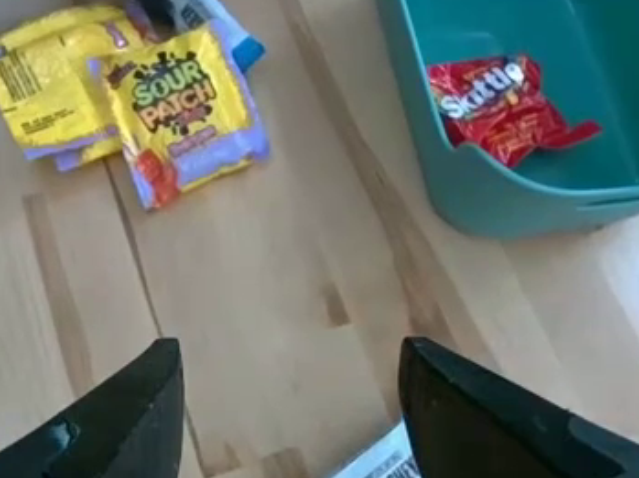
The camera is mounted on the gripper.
Set the gripper width for the yellow packet near <174, 83>: how wide is it?

about 67 millimeters

What's the depth of the red candy packet near <500, 116> in this frame?

about 303 millimeters

